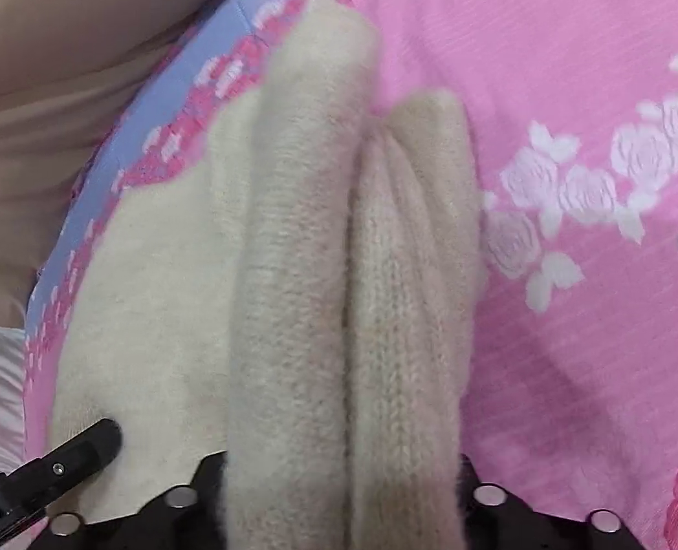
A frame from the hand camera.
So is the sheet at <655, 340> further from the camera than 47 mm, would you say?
yes

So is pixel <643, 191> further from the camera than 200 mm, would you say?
no

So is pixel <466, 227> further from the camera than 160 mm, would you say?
no

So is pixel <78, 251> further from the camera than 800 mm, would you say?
no

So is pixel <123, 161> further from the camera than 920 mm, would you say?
no

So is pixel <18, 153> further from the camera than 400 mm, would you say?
yes

